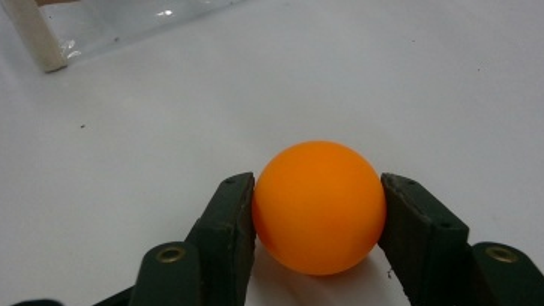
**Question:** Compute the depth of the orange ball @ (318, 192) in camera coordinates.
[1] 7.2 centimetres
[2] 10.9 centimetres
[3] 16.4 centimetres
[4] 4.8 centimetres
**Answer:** [1]

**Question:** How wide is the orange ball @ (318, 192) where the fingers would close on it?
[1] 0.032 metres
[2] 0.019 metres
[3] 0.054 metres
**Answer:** [1]

